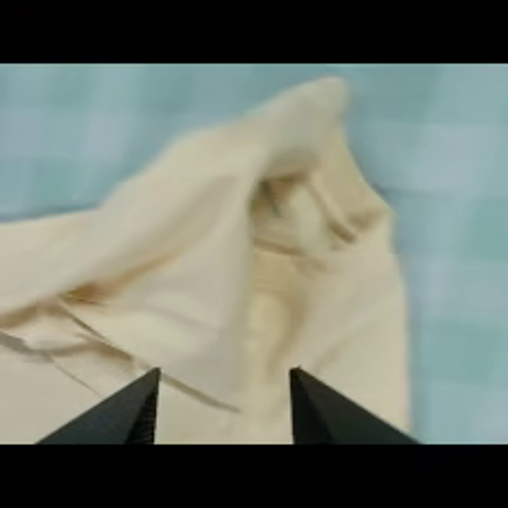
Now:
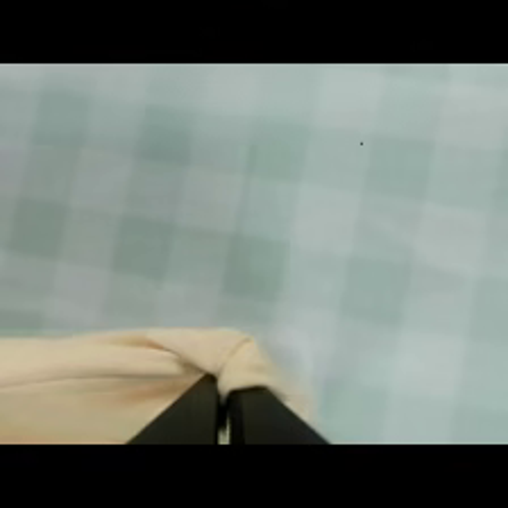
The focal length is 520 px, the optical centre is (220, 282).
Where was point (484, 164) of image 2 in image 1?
out of view
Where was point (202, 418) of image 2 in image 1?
on the gripper
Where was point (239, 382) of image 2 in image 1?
moved
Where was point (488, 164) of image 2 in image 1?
out of view
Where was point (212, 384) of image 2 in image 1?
on the gripper
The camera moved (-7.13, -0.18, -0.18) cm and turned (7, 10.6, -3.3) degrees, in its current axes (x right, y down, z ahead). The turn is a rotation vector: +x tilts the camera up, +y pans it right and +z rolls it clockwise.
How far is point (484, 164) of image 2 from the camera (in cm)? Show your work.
Match in image 1: out of view, so can't triangulate
Estimated depth: about 32.8 cm
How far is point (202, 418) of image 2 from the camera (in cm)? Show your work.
Match in image 1: it moves with the camera, so can't triangulate
Estimated depth: about 14.7 cm
